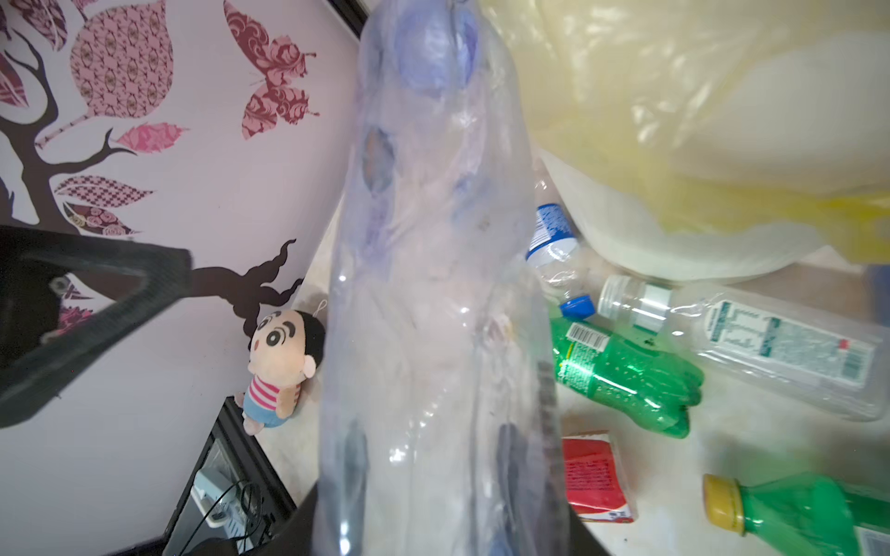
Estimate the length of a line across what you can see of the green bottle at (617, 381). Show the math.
True span ≈ 5.3 cm
Opposite edges: (608, 406), (632, 342)
Span in pixels = √((632 − 608)² + (406 − 342)²) = 68 px
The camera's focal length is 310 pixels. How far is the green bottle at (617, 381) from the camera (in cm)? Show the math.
Distance from the camera = focal length × true span / span in pixels = 310 × 5.3 / 68 = 24.2 cm
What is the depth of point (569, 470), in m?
0.252
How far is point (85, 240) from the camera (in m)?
0.113
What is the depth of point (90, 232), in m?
0.420
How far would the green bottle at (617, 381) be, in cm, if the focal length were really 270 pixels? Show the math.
Distance from the camera = focal length × true span / span in pixels = 270 × 5.3 / 68 = 21.0 cm
